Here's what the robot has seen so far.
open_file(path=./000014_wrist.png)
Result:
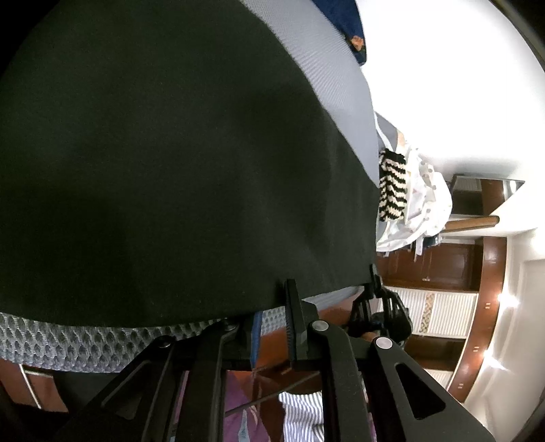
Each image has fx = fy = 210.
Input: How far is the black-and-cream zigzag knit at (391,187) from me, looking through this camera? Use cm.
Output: 63.2 centimetres
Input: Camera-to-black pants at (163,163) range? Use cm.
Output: 9.0 centimetres
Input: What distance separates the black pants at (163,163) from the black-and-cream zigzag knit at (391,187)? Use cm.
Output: 72.2 centimetres
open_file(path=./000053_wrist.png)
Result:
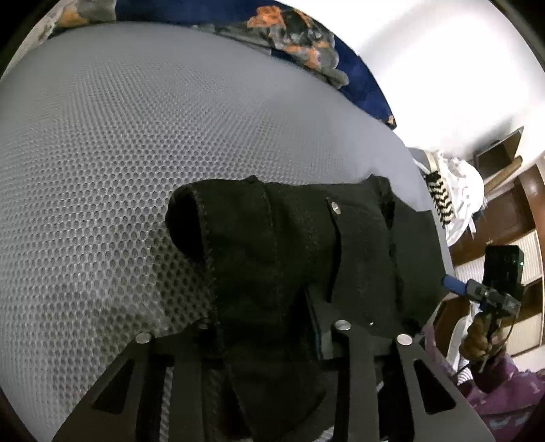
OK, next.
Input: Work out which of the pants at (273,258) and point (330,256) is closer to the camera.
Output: The pants at (273,258)
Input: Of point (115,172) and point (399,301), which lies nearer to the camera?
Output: Point (115,172)
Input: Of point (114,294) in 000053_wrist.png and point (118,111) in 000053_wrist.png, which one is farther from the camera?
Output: Point (118,111) in 000053_wrist.png
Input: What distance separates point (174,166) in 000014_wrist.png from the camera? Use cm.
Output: 9.4 centimetres
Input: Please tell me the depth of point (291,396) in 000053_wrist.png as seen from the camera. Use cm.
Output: 7.4 centimetres
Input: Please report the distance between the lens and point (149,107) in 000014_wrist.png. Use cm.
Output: 7.9 centimetres
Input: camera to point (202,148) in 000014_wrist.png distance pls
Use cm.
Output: 10.6 centimetres
